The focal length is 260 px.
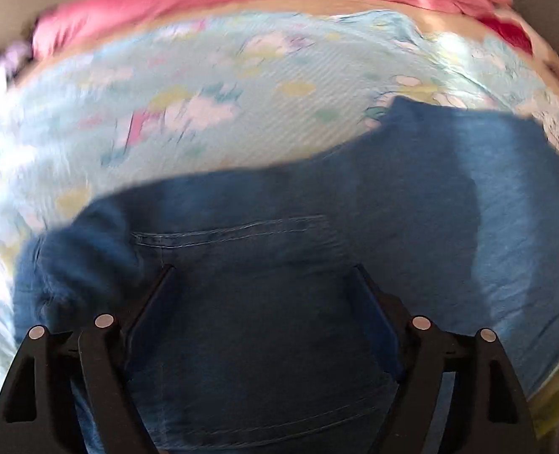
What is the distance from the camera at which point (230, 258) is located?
0.368ft

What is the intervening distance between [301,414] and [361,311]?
4.9cm

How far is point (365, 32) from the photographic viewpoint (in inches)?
11.41

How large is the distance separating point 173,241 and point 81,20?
777 millimetres

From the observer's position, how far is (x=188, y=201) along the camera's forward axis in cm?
12.0

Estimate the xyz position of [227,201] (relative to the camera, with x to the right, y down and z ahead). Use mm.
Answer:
(-25, -12, 123)

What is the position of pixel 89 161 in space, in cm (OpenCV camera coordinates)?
(-16.3, -5.3, 17.5)

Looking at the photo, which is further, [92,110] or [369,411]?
[92,110]

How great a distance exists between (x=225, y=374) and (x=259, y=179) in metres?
0.094

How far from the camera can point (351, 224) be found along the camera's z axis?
0.408 feet

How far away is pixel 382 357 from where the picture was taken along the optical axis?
0.245ft

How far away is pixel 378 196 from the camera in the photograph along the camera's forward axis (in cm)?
13.4

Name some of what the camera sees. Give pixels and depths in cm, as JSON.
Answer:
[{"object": "folded blue denim pants", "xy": [304, 273], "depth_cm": 11.2}, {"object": "pastel cloud-print sheet", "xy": [178, 105], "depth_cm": 20.6}]

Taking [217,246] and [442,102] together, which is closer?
[217,246]

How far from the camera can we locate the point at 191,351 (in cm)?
9.4

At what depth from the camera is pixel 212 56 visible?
25.5 centimetres

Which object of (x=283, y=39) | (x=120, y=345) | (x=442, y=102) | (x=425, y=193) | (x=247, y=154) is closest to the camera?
(x=120, y=345)

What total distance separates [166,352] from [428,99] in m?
0.284
